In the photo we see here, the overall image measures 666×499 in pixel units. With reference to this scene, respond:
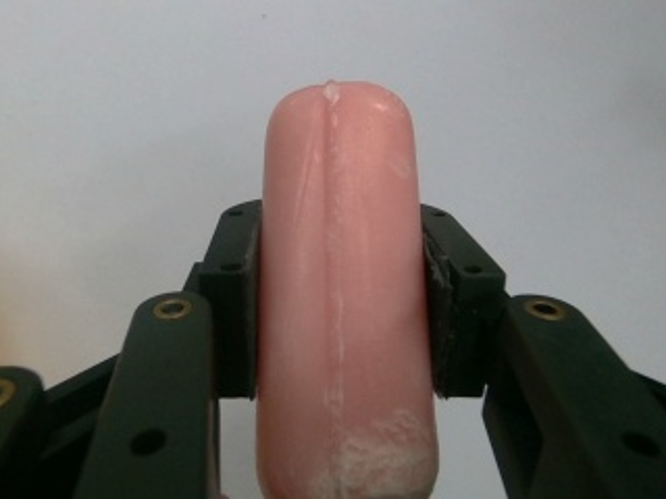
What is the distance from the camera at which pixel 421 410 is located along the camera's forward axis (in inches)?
3.10

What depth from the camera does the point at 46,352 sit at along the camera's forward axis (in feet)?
0.598

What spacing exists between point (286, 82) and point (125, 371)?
24.6 centimetres

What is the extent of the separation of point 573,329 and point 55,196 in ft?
0.744

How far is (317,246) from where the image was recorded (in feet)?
0.276

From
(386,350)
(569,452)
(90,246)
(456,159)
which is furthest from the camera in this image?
(456,159)

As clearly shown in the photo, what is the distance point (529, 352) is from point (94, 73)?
27.2 cm

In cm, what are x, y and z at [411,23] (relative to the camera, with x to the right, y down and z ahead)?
(5.5, -16.1, 32.3)

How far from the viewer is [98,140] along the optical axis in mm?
231

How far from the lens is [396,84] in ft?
0.957

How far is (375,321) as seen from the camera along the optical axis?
8.1 centimetres

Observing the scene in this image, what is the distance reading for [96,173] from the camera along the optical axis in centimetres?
22.2

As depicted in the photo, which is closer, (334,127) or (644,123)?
(334,127)

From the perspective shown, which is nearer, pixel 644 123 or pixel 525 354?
pixel 525 354

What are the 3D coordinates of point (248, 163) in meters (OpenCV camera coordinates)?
(-0.046, -0.047, 0.243)

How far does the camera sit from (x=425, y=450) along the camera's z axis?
0.251 feet

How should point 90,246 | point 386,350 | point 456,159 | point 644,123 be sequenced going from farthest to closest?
1. point 644,123
2. point 456,159
3. point 90,246
4. point 386,350

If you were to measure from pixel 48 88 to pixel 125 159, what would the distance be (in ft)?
0.214

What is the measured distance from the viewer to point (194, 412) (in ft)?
0.179

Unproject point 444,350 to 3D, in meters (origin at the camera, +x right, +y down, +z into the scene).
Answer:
(0.020, 0.019, 0.085)

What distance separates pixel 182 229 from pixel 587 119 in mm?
272

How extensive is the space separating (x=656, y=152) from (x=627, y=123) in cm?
2.7

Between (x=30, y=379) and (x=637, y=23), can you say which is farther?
(x=637, y=23)
